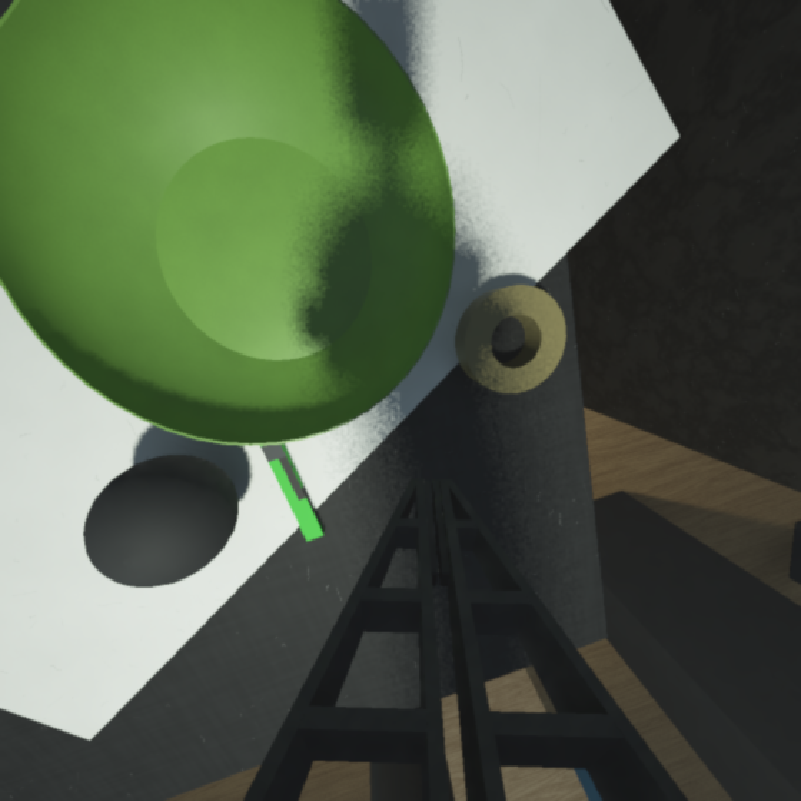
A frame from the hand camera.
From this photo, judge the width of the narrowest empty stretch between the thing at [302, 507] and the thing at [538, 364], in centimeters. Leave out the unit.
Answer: 12.5
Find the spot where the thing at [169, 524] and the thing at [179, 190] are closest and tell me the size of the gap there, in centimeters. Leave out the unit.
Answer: 2.5
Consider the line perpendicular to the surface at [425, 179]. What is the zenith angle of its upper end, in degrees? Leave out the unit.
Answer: 65
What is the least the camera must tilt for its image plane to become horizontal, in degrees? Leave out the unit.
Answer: 17
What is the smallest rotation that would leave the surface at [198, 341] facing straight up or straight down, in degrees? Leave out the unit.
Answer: 36
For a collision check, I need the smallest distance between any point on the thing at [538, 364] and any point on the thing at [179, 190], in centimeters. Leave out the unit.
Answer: 3.2
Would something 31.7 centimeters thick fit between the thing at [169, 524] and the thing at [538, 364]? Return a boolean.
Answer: false
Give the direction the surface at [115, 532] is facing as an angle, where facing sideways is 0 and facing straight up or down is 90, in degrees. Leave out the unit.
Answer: 66
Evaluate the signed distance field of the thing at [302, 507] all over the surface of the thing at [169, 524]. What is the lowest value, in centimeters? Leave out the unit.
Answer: 2.2
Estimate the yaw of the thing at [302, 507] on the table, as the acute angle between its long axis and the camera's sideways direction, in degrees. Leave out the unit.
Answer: 72
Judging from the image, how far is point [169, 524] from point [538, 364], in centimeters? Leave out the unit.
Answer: 21.3
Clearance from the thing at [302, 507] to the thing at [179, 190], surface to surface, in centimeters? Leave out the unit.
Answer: 2.8
